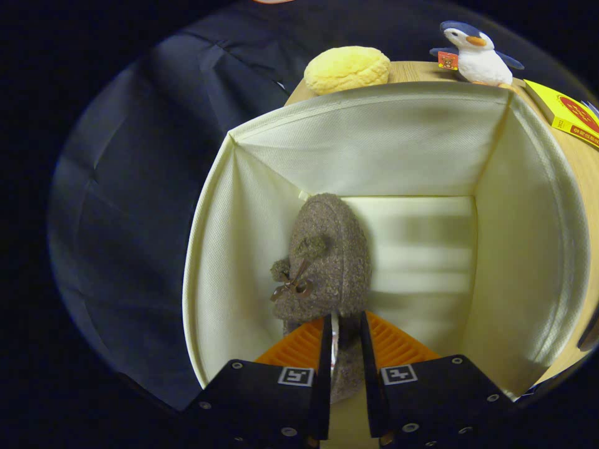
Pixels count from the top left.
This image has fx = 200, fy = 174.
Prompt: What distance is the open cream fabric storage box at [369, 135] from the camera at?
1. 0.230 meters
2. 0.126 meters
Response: 2.

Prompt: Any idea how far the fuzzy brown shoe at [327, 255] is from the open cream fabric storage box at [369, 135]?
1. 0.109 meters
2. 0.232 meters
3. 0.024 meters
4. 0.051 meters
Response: 1.

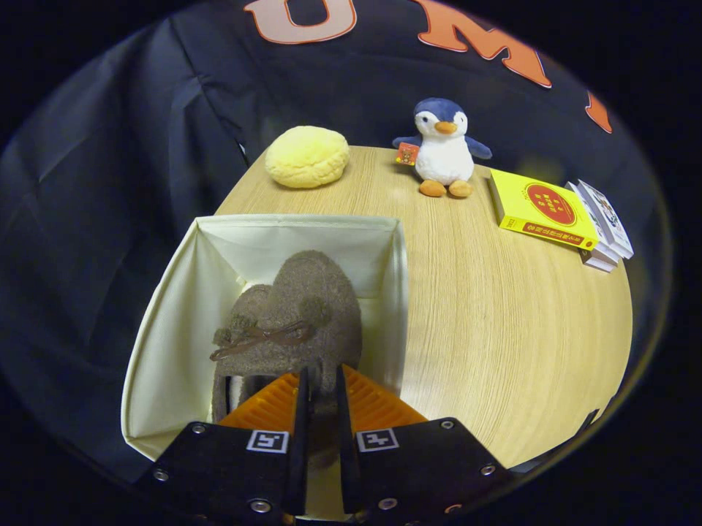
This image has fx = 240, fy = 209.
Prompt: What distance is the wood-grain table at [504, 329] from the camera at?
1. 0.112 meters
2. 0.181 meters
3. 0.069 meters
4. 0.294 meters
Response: 4.

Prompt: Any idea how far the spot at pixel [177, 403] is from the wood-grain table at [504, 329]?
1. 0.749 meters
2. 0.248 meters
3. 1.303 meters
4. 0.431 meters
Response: 4.

